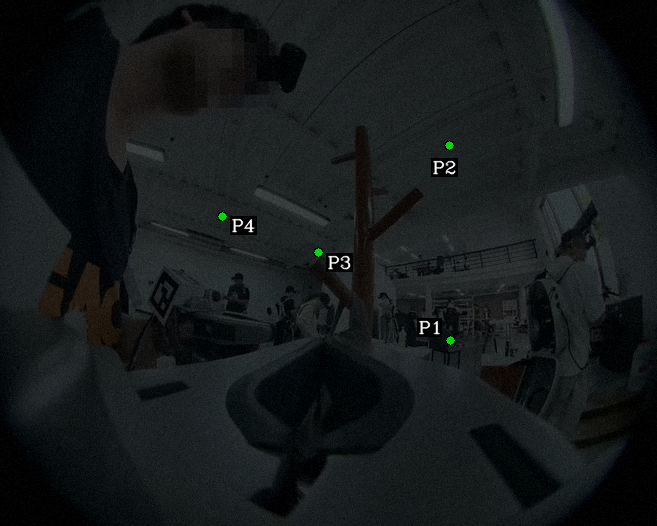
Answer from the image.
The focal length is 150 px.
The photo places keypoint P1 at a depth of 6ft.
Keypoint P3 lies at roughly 13ft from the camera.
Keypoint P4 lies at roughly 10ft from the camera.
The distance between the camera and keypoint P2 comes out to 4ft.
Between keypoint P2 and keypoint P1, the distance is 8ft.
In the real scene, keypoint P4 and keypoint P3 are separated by 8ft, point to point.
